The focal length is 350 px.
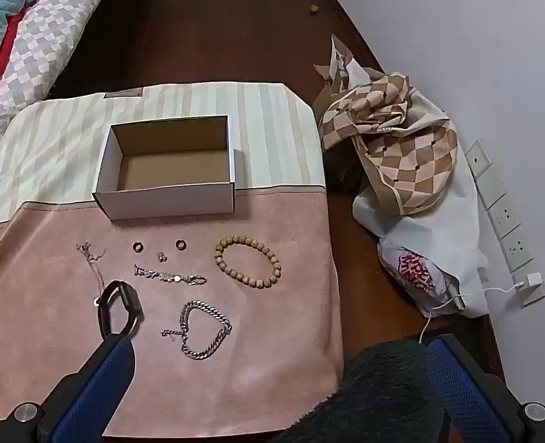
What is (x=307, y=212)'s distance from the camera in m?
0.480

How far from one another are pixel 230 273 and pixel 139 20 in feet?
5.503

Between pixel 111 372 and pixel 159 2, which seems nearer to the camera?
pixel 111 372

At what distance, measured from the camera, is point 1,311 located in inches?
14.31

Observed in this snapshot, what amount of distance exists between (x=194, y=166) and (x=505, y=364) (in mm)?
883

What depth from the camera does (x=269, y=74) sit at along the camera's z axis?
131.9 centimetres

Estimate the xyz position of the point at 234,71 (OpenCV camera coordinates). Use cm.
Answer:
(-15.6, -60.6, 131.1)

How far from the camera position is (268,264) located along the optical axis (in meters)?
0.437

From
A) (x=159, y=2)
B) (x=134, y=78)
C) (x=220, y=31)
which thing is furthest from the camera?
(x=159, y=2)

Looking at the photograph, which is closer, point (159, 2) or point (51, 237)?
point (51, 237)

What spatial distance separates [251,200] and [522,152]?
637mm

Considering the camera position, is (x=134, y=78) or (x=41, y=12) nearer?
(x=41, y=12)

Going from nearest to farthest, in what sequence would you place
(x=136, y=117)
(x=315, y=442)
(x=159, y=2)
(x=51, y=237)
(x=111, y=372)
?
1. (x=111, y=372)
2. (x=315, y=442)
3. (x=51, y=237)
4. (x=136, y=117)
5. (x=159, y=2)

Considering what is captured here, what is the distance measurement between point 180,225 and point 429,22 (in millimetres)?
995

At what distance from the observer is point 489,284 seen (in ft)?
2.546

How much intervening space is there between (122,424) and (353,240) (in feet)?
2.529

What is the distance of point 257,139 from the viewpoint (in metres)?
0.536

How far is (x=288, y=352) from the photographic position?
383 mm

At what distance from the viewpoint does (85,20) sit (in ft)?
2.602

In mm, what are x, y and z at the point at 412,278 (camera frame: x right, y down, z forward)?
(324, 131, 750)

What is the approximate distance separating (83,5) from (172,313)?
99.1 cm

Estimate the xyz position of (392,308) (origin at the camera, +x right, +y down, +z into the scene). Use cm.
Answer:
(31.9, 23.0, 86.6)

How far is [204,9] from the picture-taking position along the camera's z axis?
157.4 cm
